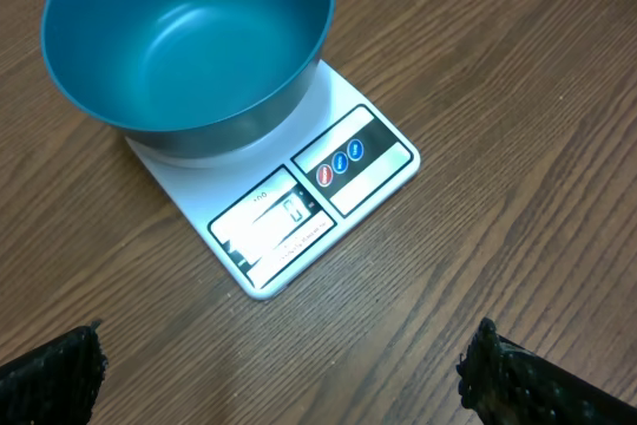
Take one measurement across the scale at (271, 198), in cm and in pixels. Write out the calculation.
Physical size ~ 15.1 cm
Opposite edges: (192, 226), (358, 92)
Size in pixels = sqrt((358 - 192)**2 + (226 - 92)**2) = 213 px
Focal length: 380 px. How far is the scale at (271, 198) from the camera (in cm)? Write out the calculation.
Distance = focal length * physical size / size in pixels = 380 * 15.1 / 213 = 26.9 cm
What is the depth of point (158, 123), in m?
0.26
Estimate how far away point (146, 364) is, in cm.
24.6
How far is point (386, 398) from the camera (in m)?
0.23
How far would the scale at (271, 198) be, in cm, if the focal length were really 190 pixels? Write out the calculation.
Distance = focal length * physical size / size in pixels = 190 * 15.1 / 213 = 13.5 cm
